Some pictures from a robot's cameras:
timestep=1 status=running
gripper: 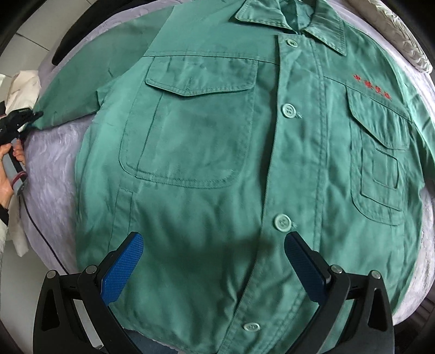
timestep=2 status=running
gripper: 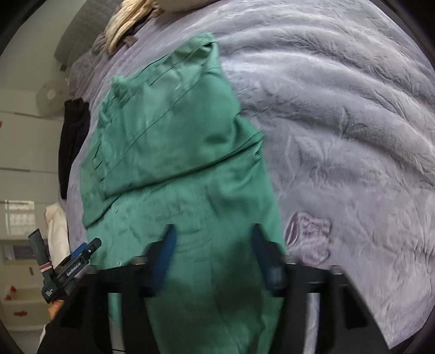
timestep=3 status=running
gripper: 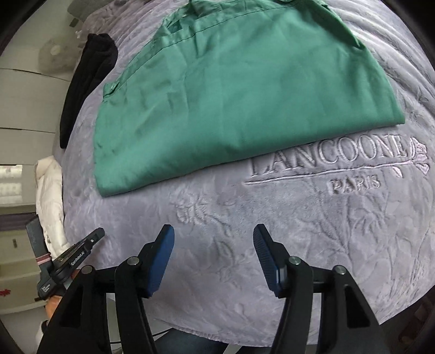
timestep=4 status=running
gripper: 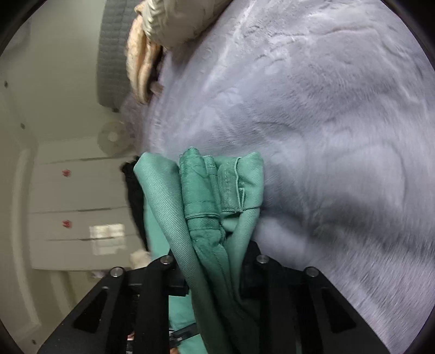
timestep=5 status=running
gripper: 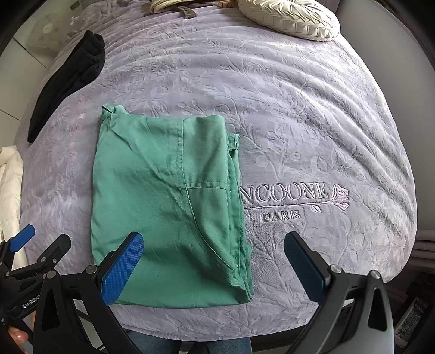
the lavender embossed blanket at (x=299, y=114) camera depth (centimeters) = 25.7
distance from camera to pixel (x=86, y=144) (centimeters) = 28.9
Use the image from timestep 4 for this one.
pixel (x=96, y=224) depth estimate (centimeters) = 164.1
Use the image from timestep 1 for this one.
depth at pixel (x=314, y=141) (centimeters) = 13.7
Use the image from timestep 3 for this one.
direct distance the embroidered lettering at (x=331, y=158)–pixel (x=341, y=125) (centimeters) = 3.7
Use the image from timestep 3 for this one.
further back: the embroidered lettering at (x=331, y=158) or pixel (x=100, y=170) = pixel (x=100, y=170)
